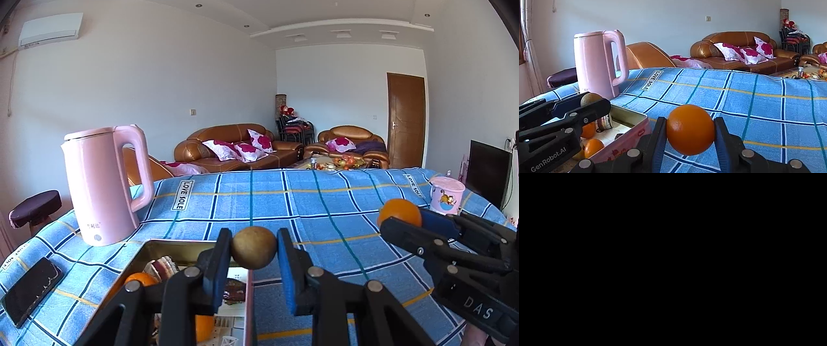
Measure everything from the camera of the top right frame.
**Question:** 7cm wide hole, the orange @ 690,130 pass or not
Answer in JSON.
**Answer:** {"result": true}

